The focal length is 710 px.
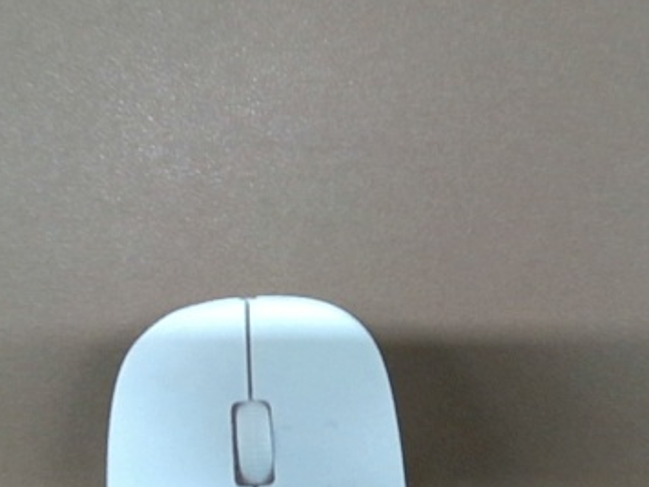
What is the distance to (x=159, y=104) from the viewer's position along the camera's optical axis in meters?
0.155

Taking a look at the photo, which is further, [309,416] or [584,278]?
[584,278]

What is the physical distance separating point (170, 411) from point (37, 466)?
39 mm

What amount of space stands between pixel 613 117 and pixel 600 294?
0.039 metres

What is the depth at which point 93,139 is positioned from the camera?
0.506 ft

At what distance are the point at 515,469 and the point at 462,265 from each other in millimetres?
48

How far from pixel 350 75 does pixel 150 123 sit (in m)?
0.045

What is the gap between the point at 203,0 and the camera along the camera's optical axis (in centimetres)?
15.5

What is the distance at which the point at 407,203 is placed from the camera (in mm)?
157

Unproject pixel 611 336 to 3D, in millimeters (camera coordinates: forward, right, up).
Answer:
(159, 64, -21)

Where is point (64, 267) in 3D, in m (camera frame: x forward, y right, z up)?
(0.152, -0.057, -0.005)

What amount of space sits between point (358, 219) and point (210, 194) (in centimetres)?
3.3

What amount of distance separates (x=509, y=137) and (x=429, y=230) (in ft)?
0.089

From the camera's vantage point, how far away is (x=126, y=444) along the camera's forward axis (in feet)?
0.441

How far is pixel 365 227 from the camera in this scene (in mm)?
157

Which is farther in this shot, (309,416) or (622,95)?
(622,95)

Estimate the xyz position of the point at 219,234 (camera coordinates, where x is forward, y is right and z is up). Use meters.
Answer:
(0.154, -0.023, 0.002)

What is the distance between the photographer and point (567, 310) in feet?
0.521

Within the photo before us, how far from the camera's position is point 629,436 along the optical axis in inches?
6.28

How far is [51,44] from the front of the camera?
0.154 meters
